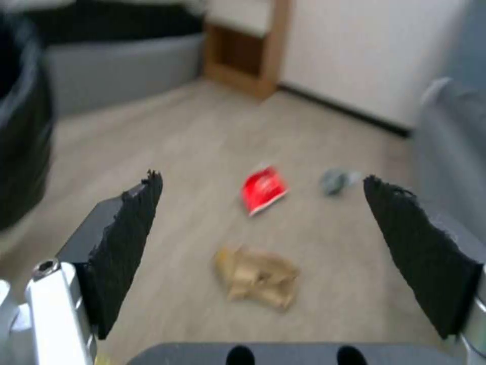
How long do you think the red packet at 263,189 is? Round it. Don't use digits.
Fifteen centimetres
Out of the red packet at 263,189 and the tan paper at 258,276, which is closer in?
The tan paper
